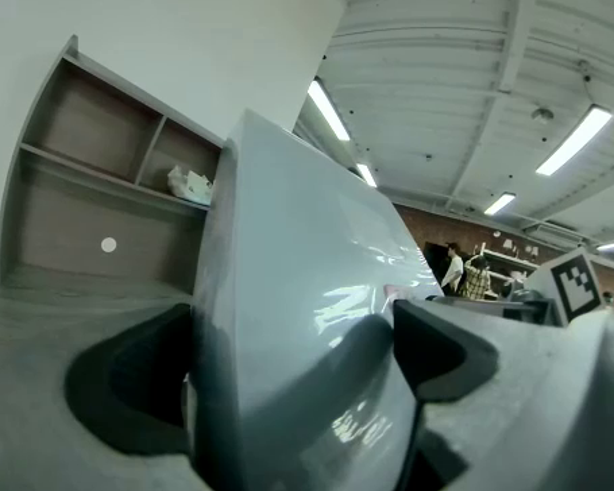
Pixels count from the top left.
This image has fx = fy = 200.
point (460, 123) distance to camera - 1850 mm.
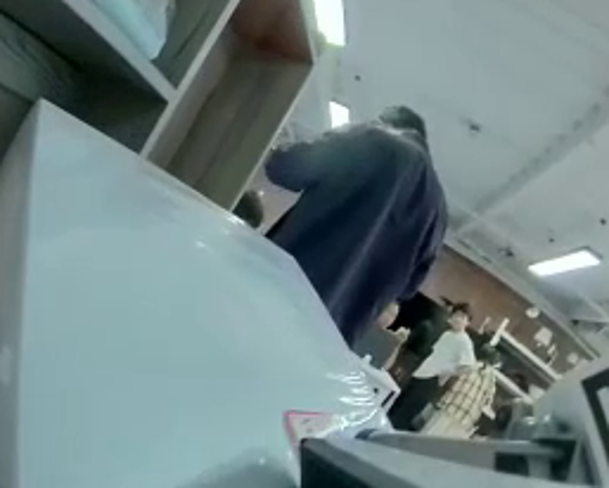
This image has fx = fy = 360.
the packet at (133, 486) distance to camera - 60 mm.
